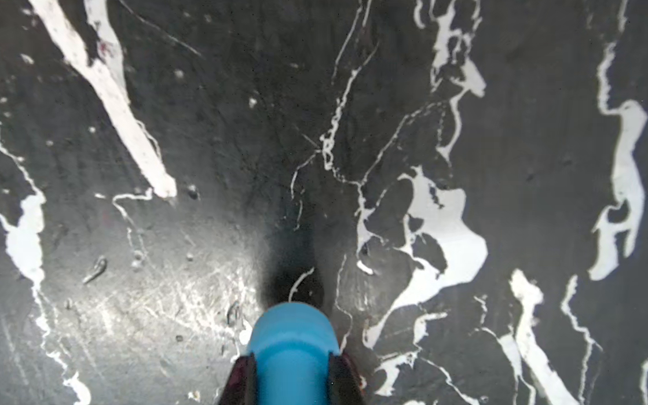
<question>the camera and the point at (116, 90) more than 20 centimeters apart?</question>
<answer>nope</answer>
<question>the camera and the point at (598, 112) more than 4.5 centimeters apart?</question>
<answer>yep</answer>
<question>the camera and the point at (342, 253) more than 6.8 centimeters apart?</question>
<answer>yep</answer>
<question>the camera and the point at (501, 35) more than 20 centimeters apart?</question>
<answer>nope</answer>
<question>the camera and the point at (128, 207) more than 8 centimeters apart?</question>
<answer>yep</answer>
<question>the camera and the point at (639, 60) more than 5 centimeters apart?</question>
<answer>yep</answer>
